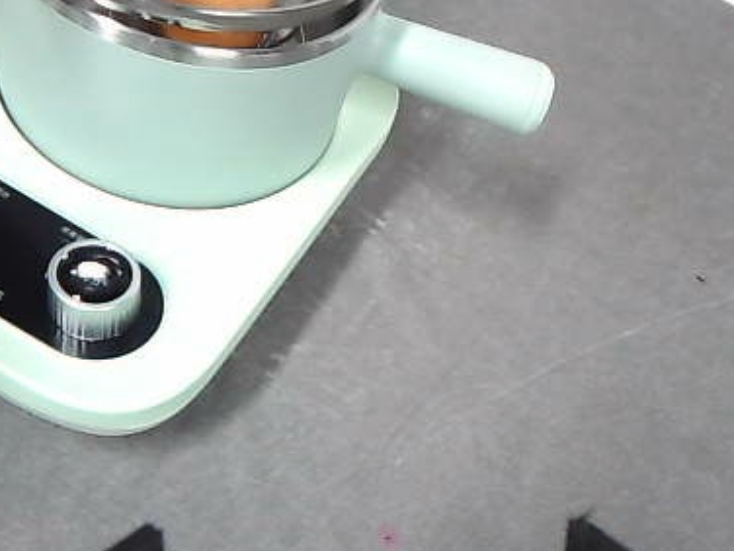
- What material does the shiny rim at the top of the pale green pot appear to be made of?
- Polished metal
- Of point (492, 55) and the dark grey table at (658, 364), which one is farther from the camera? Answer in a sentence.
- It's the dark grey table at (658, 364).
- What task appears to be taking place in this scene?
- A gripper appears to be working near a small electric cooker that has an orange-brown item at its top.
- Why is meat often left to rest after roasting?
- Resting allows the meat to retain more of its juices when it is carved.
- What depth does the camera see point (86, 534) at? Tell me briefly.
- Around 0.341 m.
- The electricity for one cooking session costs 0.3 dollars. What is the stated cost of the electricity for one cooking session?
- The electricity for one cooking session costs 0.3 dollars.
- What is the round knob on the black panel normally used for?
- Adjusting the appliance's settings
